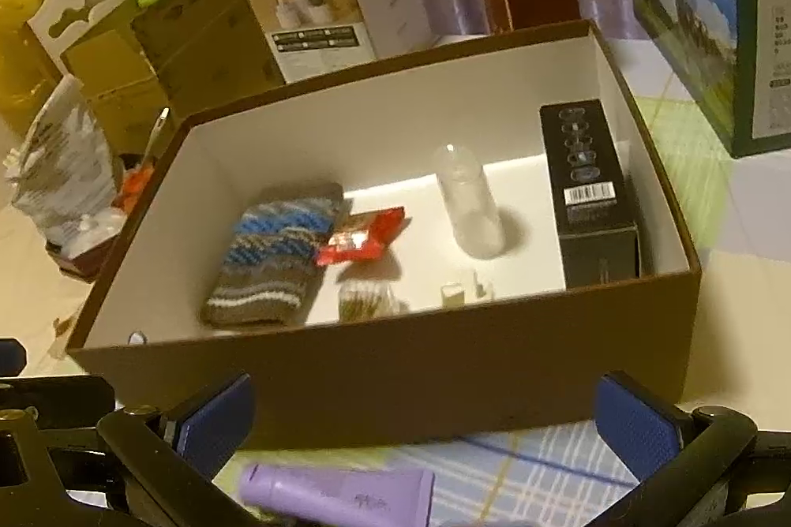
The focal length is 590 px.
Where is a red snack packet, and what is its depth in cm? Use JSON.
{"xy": [362, 237], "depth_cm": 42.7}
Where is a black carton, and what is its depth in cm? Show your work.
Position in the image: (594, 212)
Edge pixels: (553, 197), (627, 186)
Size in the image = sqrt((627 - 553)^2 + (197 - 186)^2) = 75 px
Actual size: about 4.3 cm
Depth = focal length * actual size / size in the image = 590 * 4.3 / 75 = 33.8 cm
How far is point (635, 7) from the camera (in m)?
0.592
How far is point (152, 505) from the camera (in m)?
0.066
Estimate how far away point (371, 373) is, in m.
0.281
